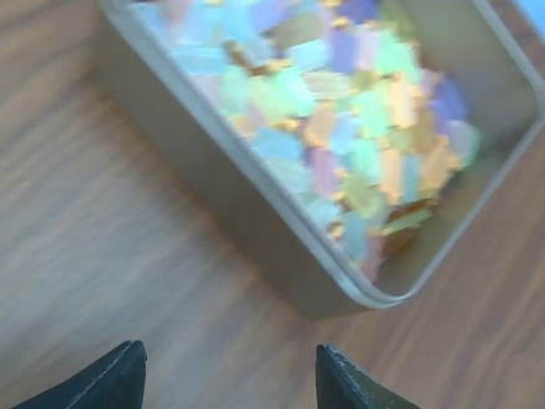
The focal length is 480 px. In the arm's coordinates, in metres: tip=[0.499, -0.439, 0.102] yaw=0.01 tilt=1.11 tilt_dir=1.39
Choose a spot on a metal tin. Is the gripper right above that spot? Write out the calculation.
Metal tin: pixel (475, 48)
Where the gripper would land: (173, 365)
Gap right in the picture ≈ 0.164 m
Gap up in the picture ≈ 0.185 m
Picture right, in the arm's axes = (cos(yaw), sin(yaw)) = (cos(0.01), sin(0.01)) = (1.000, 0.010)
Picture up, in the arm's axes = (-sin(yaw), cos(yaw)) = (-0.010, 1.000)
Move = gap right * picture right + gap up * picture up = 0.164 * (1.000, 0.010) + 0.185 * (-0.010, 1.000) = (0.162, 0.187) m
Goal = tip + move = (0.499, -0.439) + (0.162, 0.187) = (0.661, -0.252) m
Length of the move = sqrt(0.162^2 + 0.187^2) = 0.247 m
Lined up (within 0.02 m)? 0.247 >= 0.02, so no
